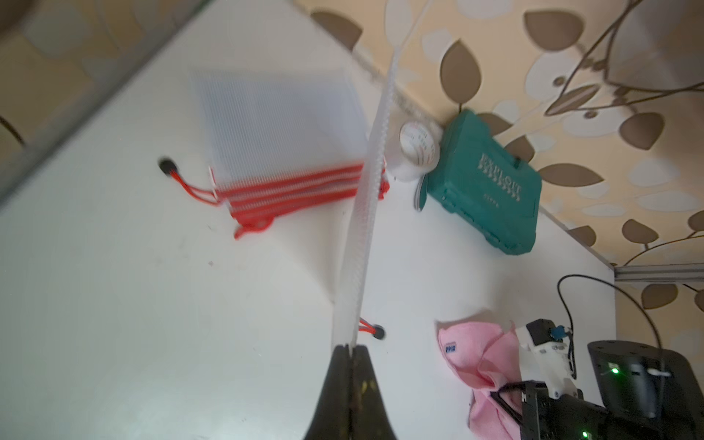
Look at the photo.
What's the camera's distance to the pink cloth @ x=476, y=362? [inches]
The pink cloth @ x=476, y=362 has a depth from the camera of 16.7 inches.

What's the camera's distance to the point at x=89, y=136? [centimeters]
The depth of the point at x=89, y=136 is 27.6 centimeters.

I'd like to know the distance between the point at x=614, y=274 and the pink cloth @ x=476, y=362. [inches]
The pink cloth @ x=476, y=362 lies at a distance from the point at x=614, y=274 of about 24.2 inches.

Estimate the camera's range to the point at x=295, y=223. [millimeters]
Relative to the camera, the point at x=295, y=223 sits at a depth of 350 millimeters.

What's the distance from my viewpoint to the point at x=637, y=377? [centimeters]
The point at x=637, y=377 sits 24.8 centimeters from the camera.

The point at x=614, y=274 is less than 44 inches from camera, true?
Yes.

